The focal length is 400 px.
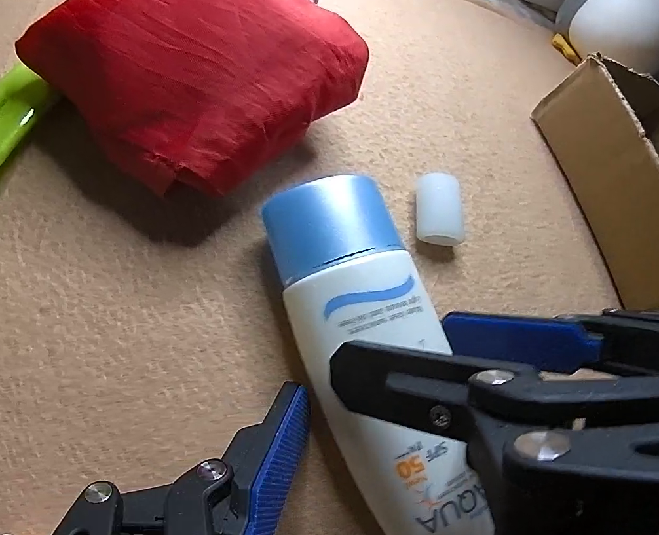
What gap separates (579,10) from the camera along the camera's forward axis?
26.8 cm

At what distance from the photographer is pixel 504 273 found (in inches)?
6.73

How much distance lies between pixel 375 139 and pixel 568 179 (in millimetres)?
132

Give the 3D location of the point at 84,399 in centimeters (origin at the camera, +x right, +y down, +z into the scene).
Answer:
(-7.9, 3.9, 10.5)

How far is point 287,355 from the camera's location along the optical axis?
130 mm

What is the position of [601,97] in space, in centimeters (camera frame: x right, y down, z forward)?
(14.8, -10.0, 17.6)

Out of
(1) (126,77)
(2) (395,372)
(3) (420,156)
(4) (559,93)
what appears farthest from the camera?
(4) (559,93)

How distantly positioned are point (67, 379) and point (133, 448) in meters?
0.030

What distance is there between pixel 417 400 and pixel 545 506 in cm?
4.3

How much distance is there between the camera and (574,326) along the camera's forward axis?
4.37 inches

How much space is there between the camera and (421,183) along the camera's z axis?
16.4 centimetres

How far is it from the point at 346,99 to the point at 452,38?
0.154m

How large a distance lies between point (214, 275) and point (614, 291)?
0.215 metres

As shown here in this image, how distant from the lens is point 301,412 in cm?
11.5

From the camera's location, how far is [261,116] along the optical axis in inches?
4.91

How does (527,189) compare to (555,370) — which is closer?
(555,370)

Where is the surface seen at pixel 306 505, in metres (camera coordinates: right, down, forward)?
(-0.010, 0.075, 0.112)

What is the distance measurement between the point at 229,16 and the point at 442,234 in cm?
11.7

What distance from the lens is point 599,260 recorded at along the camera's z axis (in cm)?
19.9

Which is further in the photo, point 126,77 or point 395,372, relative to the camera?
point 126,77

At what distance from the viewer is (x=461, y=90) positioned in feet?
0.705

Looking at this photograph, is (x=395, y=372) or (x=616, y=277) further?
(x=616, y=277)

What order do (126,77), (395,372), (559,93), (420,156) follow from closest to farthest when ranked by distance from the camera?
(395,372) → (126,77) → (420,156) → (559,93)
